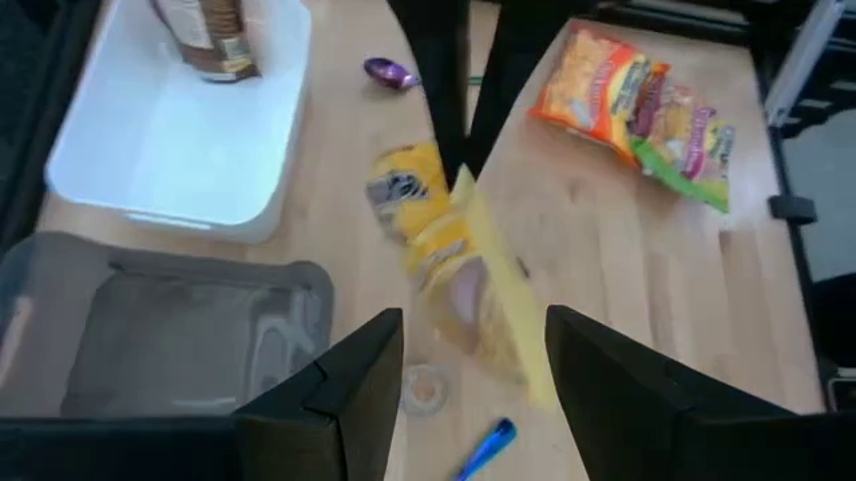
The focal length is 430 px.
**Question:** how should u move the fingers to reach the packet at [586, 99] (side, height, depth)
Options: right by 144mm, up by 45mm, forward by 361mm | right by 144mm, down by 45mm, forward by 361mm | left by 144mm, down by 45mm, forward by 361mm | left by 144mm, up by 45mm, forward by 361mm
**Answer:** right by 144mm, up by 45mm, forward by 361mm

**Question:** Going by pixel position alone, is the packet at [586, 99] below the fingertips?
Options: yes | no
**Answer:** no

